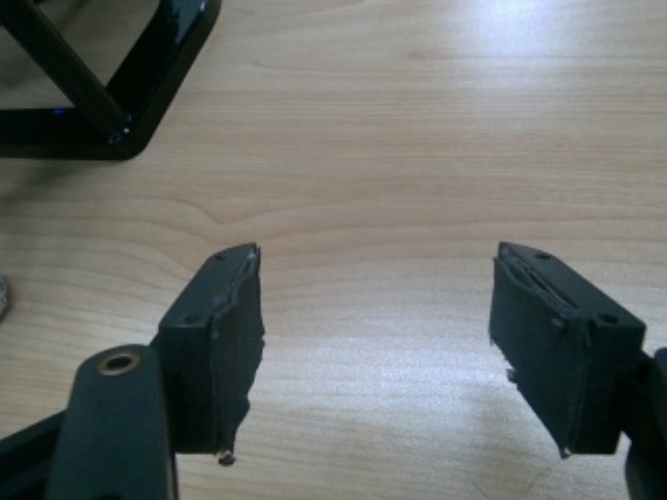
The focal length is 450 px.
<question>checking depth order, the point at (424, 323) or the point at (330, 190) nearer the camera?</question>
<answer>the point at (424, 323)</answer>
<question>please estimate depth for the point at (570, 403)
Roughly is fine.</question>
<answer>3 in</answer>
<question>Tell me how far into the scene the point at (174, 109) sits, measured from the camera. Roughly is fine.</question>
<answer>10 in</answer>
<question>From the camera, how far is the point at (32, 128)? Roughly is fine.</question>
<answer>10 in</answer>
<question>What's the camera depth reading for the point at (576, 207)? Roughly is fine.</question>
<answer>7 in</answer>
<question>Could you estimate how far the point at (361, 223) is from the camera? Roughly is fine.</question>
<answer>7 in</answer>
